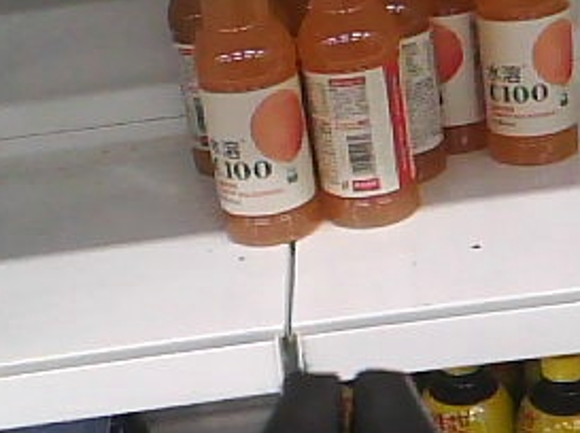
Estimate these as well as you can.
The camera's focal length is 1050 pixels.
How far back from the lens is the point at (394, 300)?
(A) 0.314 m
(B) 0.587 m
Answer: (B) 0.587 m
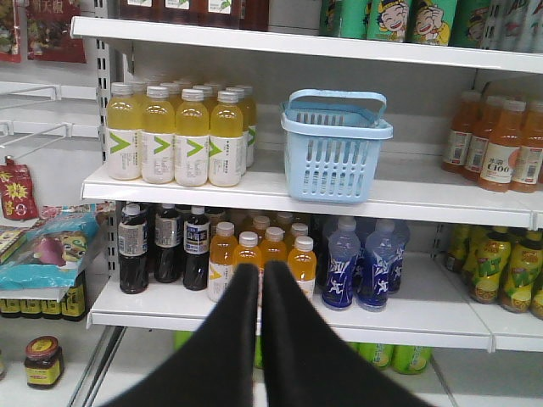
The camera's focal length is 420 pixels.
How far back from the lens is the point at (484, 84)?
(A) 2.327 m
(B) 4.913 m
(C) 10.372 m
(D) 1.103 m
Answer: (D) 1.103 m
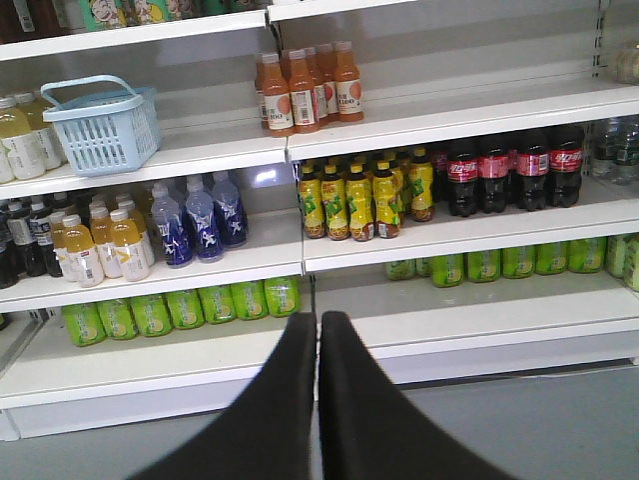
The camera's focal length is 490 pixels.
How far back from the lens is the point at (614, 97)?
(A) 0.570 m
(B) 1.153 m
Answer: (B) 1.153 m
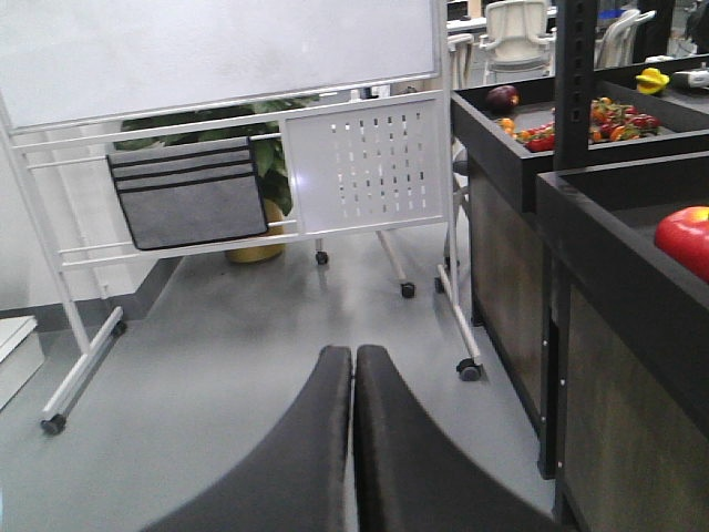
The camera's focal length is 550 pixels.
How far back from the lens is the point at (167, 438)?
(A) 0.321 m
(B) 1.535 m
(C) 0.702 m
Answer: (B) 1.535 m
